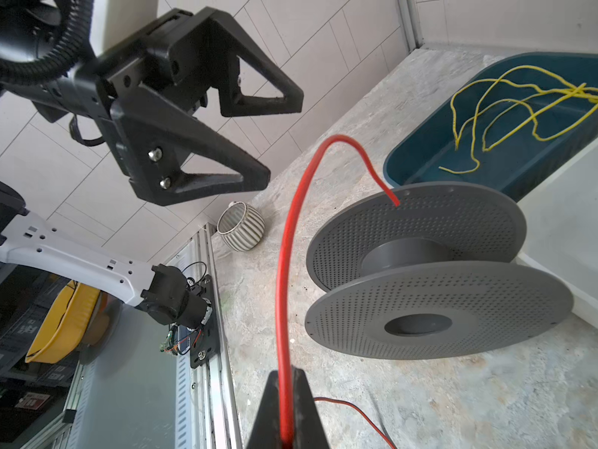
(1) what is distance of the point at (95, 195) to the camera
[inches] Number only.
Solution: 24.5
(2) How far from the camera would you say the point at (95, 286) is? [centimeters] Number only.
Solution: 39.1
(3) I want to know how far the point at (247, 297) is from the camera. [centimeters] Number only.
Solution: 50.1
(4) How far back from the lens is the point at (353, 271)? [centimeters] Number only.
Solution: 25.8
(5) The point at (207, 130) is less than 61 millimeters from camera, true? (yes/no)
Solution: no
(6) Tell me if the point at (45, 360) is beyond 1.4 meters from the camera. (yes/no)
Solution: no
